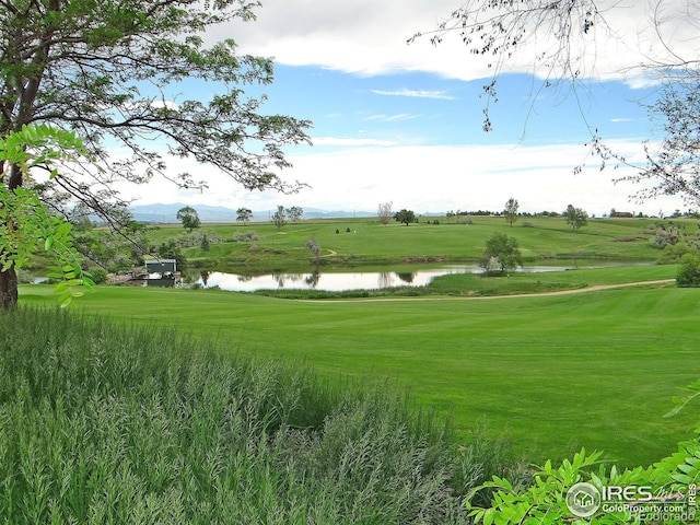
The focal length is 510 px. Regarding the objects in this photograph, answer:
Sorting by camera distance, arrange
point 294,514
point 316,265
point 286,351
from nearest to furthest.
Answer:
1. point 294,514
2. point 286,351
3. point 316,265

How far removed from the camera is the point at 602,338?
14234mm

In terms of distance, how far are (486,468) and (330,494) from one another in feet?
4.84

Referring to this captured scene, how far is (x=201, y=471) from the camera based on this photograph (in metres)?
3.31

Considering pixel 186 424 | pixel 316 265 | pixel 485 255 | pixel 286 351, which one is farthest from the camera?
pixel 316 265

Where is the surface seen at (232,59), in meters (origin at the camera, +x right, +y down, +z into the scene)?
(-2.50, -4.32, 10.91)

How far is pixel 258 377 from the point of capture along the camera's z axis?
16.4 feet

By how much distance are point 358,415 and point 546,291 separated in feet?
143

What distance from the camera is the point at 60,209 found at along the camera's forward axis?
10.7 metres

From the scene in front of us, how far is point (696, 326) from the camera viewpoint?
53.7ft

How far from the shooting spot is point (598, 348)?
1244 cm

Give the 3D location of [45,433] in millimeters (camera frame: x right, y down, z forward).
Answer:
(-2138, 1201, 3596)

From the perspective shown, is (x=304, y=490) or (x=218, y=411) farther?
(x=218, y=411)

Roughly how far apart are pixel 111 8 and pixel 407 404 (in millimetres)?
8909

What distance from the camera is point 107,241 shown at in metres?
10.5

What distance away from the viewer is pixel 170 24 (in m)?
10.4

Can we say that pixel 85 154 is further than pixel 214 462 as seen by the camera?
No

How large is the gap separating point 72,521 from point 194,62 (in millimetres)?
9624

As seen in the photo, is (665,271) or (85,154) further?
(665,271)

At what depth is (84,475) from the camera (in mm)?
3008

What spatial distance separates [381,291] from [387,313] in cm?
2623

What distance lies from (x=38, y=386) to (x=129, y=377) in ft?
2.76

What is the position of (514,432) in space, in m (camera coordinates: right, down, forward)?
(1.90, 1.96, 5.90)
